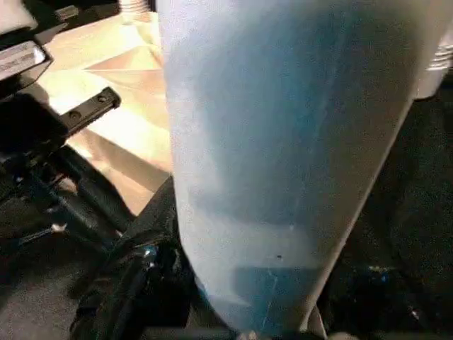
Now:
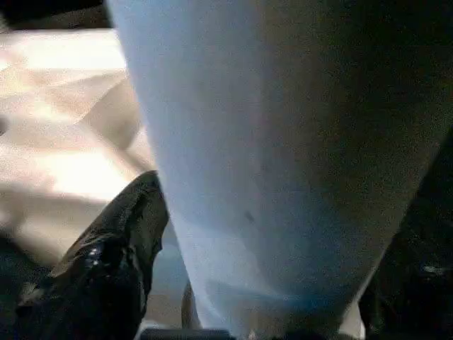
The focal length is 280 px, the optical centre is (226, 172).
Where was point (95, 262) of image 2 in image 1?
on the gripper
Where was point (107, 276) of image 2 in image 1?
on the gripper
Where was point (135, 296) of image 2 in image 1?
on the gripper
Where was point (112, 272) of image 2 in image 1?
on the gripper
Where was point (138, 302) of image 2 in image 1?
on the gripper
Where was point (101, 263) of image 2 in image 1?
on the gripper
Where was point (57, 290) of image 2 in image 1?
on the gripper
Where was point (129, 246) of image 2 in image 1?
on the gripper
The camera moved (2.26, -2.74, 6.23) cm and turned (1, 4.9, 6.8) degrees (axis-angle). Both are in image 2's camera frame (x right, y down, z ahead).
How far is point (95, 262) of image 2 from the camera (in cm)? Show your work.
Same point in image 1: it moves with the camera, so can't triangulate
Depth by eye ≈ 6.1 cm
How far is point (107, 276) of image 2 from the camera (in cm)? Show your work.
Same point in image 1: it moves with the camera, so can't triangulate
Depth by eye ≈ 6.2 cm
